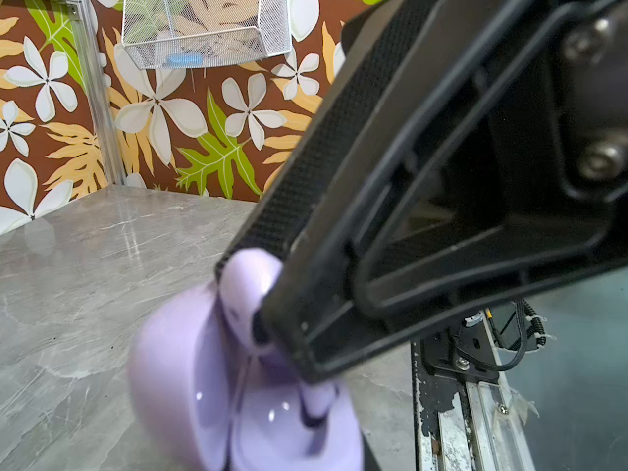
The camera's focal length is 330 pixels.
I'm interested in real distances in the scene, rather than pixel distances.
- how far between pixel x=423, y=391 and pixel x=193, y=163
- Around 67.3 centimetres.
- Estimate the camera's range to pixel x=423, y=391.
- Around 34.5 centimetres.
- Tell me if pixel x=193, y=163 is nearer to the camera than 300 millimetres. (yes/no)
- No.
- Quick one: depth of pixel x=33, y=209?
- Around 65.3 centimetres.
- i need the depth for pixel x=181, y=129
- Around 75.7 centimetres.
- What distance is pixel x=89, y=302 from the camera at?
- Around 42.5 centimetres.
